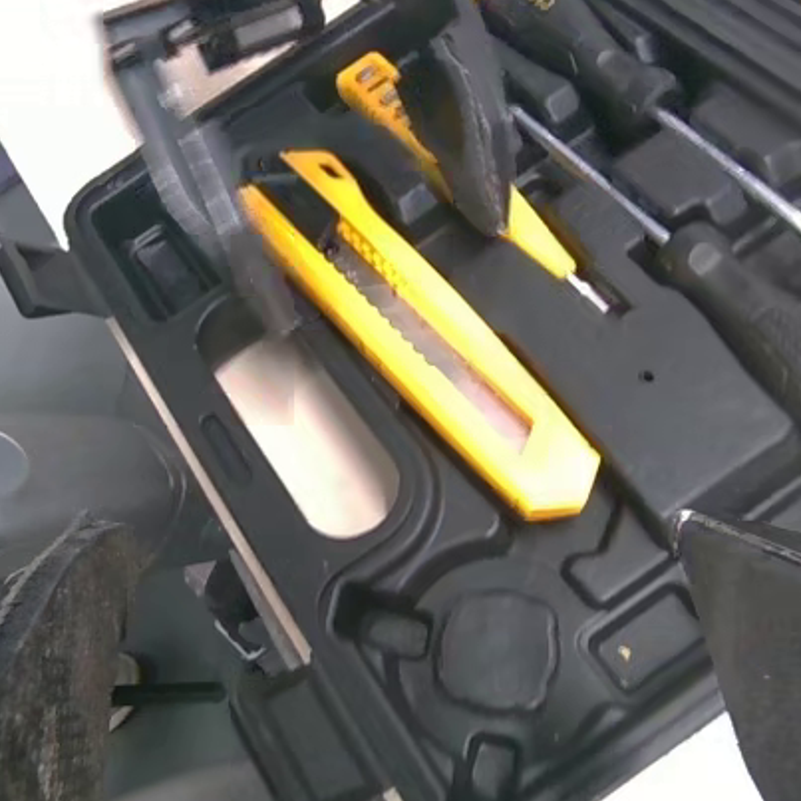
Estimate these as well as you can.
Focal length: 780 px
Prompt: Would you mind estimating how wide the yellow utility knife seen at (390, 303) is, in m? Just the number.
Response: 0.030

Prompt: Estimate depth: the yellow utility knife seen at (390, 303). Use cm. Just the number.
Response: 21.8

